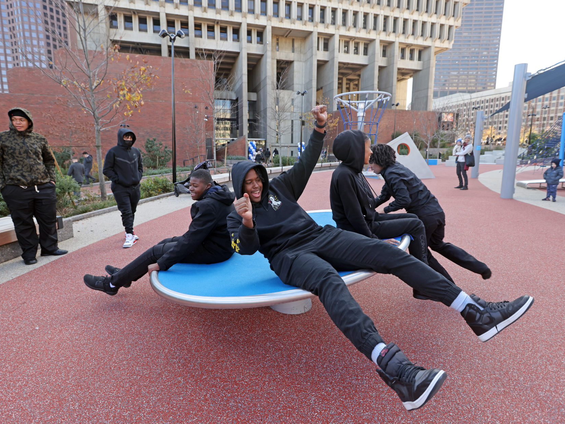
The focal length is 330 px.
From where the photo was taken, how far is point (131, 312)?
3154mm

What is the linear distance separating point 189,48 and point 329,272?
145ft

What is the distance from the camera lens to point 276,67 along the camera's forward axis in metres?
46.1

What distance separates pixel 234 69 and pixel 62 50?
25.1 m

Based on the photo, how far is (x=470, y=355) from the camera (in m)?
2.41

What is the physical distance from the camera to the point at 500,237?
558 centimetres

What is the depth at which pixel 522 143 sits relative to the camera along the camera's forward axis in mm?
47793

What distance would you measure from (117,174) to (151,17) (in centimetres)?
4314

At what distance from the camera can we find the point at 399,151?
16.6 m

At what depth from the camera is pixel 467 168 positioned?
1202cm

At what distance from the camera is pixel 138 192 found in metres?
5.66

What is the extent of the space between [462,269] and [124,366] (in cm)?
385

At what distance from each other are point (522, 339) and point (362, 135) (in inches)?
82.0

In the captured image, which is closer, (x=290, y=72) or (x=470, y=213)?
(x=470, y=213)

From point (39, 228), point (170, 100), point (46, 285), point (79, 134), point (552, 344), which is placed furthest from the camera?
point (170, 100)

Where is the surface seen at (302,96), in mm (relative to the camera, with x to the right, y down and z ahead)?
(2518, -14493, 41514)

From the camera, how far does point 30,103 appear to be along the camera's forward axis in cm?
2525

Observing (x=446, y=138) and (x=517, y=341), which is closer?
(x=517, y=341)

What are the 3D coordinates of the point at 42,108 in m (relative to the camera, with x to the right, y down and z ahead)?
(-18.52, -7.99, 25.33)

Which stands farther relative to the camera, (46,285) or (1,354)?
(46,285)

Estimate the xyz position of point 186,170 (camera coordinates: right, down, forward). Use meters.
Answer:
(-6.51, -2.83, 22.29)

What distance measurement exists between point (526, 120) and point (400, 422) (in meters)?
69.7

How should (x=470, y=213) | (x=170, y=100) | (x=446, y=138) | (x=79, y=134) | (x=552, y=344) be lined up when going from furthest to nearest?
(x=446, y=138) > (x=170, y=100) > (x=79, y=134) > (x=470, y=213) > (x=552, y=344)
